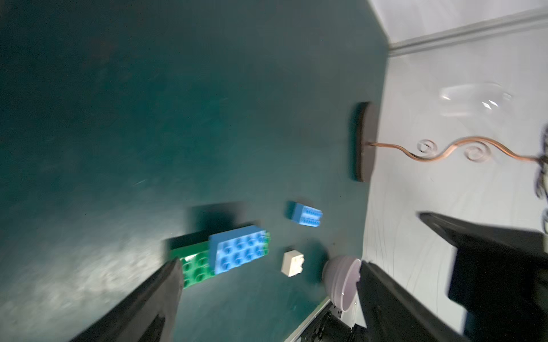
<question>A robot reported the blue brick near (307, 215) as the more distant object compared with the green building block near (193, 254). Was that report accurate?
A) yes
B) no</question>
<answer>A)</answer>
<question>Were this image turned on its side counterclockwise, would the green building block near (193, 254) be shown above or below the blue brick near (307, 215)?
A) above
B) below</question>
<answer>B)</answer>
<question>Shifting my gaze from the blue brick near (307, 215) to the green building block near (193, 254) in this shot, do my eyes move right or left?
A) left
B) right</question>
<answer>A)</answer>
